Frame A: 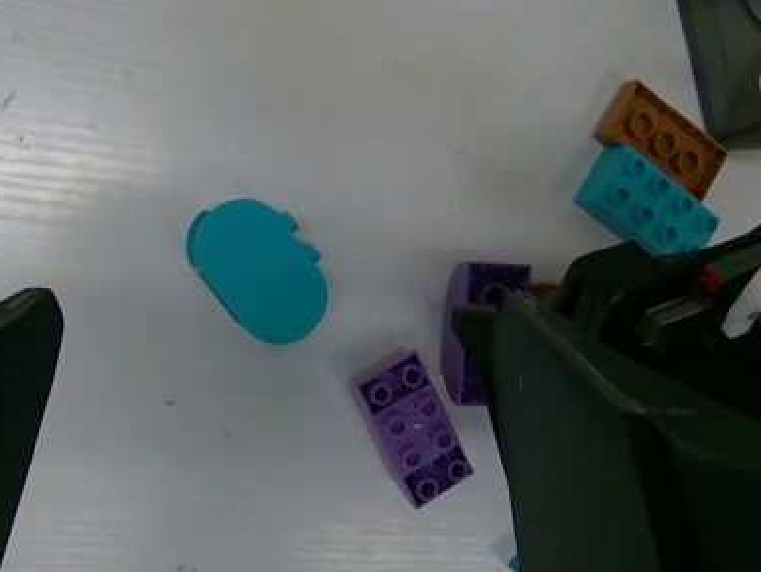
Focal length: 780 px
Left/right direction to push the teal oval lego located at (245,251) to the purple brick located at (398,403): right.
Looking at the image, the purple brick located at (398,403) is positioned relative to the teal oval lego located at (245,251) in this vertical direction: down.
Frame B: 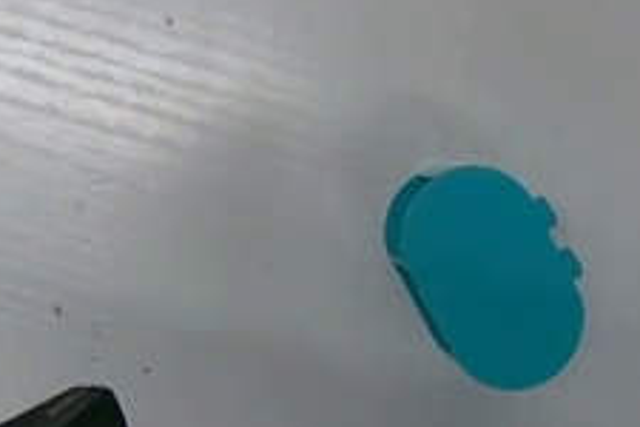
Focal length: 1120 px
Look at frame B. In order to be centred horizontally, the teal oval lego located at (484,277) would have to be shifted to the left.
